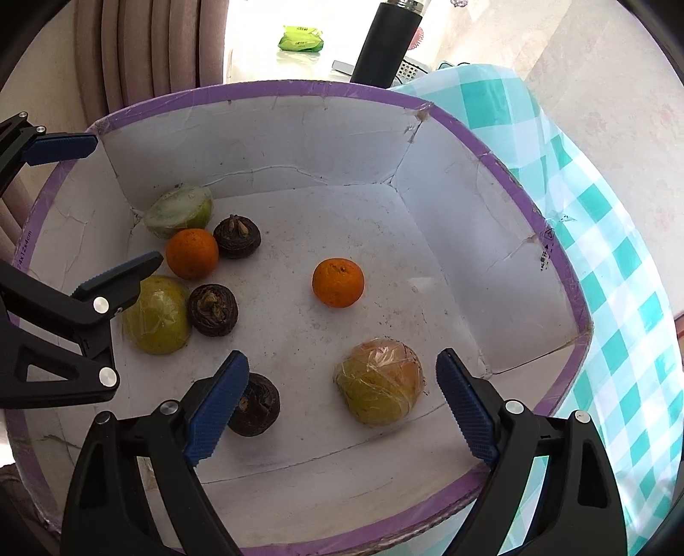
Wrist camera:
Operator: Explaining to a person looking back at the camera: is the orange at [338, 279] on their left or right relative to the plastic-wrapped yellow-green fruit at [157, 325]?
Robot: left
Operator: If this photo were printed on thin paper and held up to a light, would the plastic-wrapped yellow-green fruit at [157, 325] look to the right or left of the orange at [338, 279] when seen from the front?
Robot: left
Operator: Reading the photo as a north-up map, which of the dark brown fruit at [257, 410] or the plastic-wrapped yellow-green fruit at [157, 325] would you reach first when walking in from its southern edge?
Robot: the dark brown fruit
